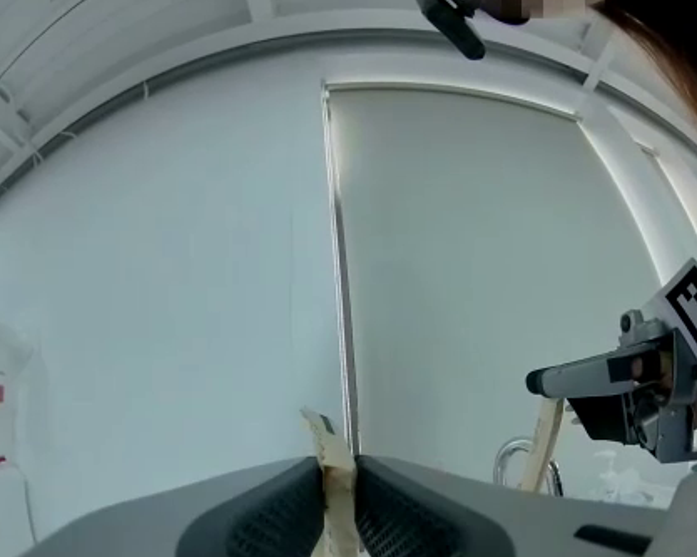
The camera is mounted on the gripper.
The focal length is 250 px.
Which of these two is further from the camera: the spot at 356,263, the spot at 273,315? Reply in plain English.
=> the spot at 356,263
Say the depth of the spot at 410,121. Reply in plain English.
=> It's about 1118 mm away.
The spot at 413,193: how much farther than the spot at 465,393? Reply in plain English.
=> Roughly 313 mm.
What is the distance between the spot at 413,193 and the spot at 465,393, measured point to point? Reply in plain English.
=> Best guess: 683 mm.
How far does the spot at 166,266 lie from the point of view of this shot? Reply in plain English.
=> I'd say 609 mm.
Say whether the spot at 243,117 is located less than 400 mm from the camera that shot this. Yes or no?
=> no
